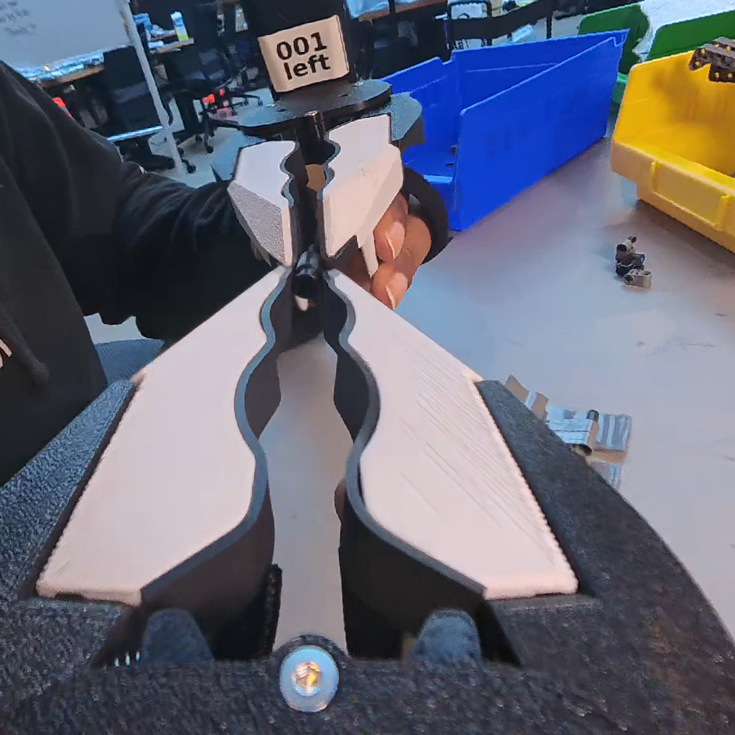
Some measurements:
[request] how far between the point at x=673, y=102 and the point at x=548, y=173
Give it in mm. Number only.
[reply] 129
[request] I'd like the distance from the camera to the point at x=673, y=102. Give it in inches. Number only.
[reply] 16.9
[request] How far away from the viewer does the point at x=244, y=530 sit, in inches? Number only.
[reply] 2.8
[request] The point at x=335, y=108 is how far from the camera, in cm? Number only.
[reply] 22.5
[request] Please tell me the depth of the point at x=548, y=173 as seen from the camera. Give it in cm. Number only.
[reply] 54.4
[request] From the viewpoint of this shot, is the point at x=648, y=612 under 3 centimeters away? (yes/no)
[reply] No.
